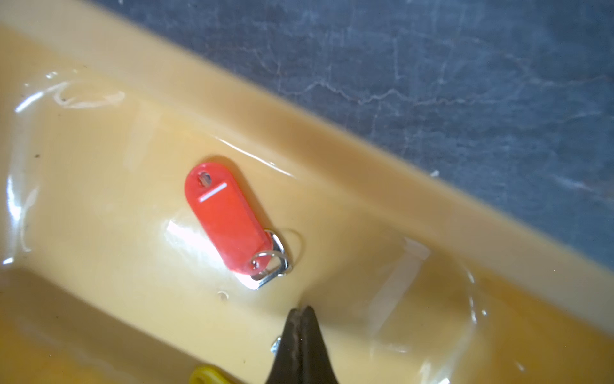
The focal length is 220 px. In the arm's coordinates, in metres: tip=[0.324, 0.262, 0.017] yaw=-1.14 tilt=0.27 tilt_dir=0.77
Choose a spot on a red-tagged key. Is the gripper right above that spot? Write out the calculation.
Red-tagged key: at (237, 235)
Where the gripper would land: (303, 308)
Error right in the picture ≈ -0.028 m
Error up in the picture ≈ 0.033 m
Picture right, in the arm's axes = (cos(yaw), sin(yaw)) = (cos(-1.14), sin(-1.14)) = (0.418, -0.909)
Picture up, in the arm's axes = (-sin(yaw), cos(yaw)) = (0.909, 0.418)
Move = error right × picture right + error up × picture up = -0.028 × (0.418, -0.909) + 0.033 × (0.909, 0.418) = (0.018, 0.039) m
Goal = tip + move = (0.324, 0.262) + (0.018, 0.039) = (0.342, 0.301) m
Length of the move = √(0.018² + 0.039²) = 0.043 m
Lined up (within 0.02 m)? 0.043 ≥ 0.02, so no
